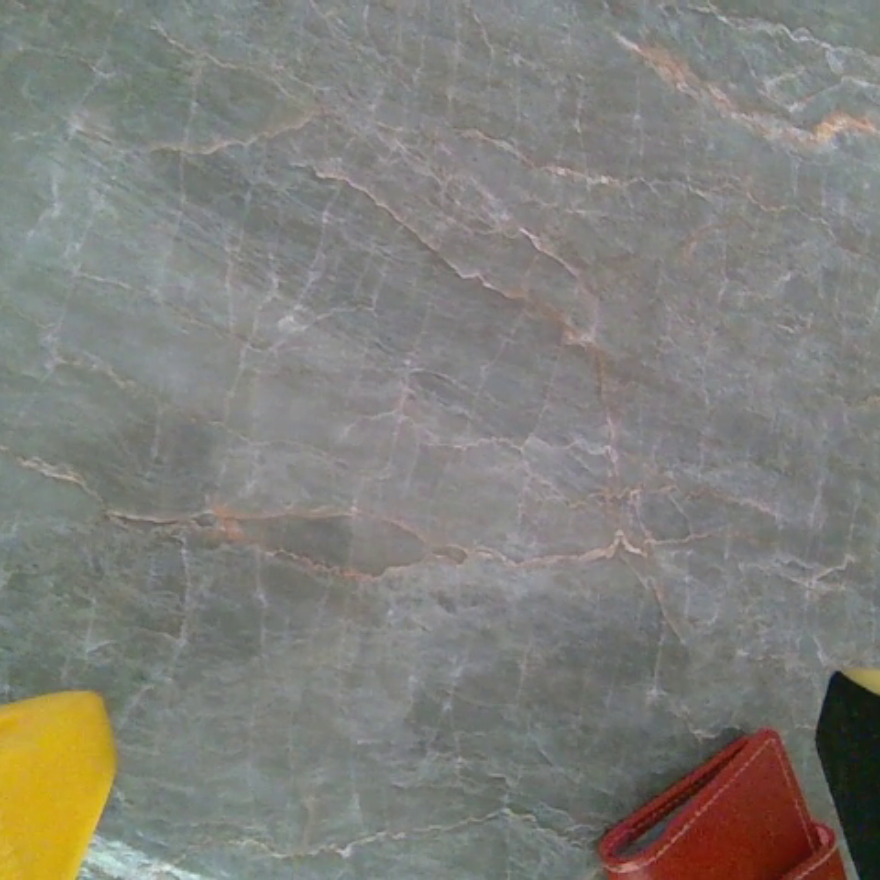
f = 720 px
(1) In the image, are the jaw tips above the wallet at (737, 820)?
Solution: Yes.
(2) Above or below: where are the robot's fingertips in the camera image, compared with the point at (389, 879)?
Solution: In the camera image, the robot's fingertips are above the point at (389, 879).
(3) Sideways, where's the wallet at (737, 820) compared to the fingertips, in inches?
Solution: 3.6 inches to the right to line up with the wallet at (737, 820).
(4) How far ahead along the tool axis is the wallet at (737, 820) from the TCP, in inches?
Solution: Approximately 3.5 inches.
